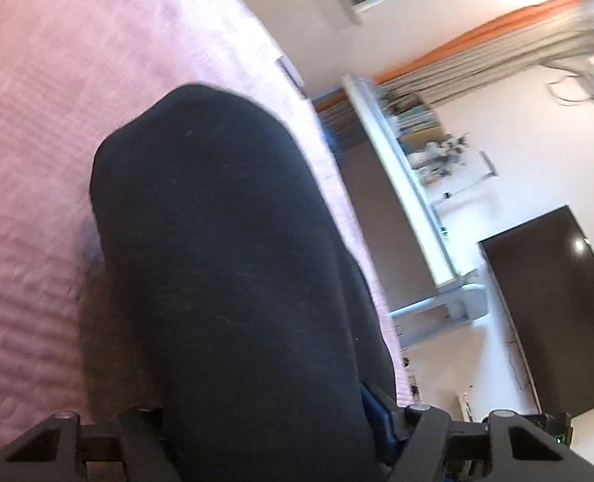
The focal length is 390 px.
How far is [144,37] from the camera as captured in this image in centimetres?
33.1

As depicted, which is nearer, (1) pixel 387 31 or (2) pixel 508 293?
(2) pixel 508 293

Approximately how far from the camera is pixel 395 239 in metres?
2.03

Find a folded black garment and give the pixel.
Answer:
(226, 266)

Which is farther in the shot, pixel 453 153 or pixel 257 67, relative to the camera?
pixel 453 153

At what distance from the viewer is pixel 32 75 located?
0.564 feet

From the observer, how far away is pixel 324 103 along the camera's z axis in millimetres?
2138

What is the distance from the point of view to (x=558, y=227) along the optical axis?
5.281ft

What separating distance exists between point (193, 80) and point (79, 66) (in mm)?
186

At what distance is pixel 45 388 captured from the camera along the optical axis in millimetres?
112

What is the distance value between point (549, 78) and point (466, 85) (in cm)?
59.3

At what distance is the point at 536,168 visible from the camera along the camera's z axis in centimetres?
181.0

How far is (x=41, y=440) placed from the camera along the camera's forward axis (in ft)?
0.23

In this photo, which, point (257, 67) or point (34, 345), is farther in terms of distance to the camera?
point (257, 67)

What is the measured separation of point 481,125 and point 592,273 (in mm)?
1067

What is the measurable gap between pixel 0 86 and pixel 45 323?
13.2 cm

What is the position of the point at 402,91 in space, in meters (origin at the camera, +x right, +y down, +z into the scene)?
(0.636, -0.916, 2.160)

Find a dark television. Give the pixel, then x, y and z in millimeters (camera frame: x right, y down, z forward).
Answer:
(558, 313), at (1214, 292, 1465)

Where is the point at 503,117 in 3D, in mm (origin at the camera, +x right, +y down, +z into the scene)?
(1232, -780, 2006)
